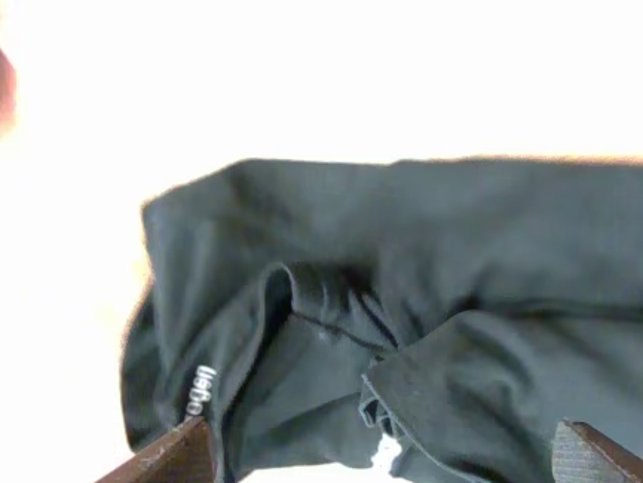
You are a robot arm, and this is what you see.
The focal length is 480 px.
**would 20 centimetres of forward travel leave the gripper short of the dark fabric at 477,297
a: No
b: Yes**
a

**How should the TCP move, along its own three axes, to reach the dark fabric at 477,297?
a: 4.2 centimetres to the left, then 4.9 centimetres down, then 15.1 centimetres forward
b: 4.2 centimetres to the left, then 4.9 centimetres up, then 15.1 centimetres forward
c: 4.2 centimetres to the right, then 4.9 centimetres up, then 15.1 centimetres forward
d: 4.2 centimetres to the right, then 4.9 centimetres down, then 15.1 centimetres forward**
d

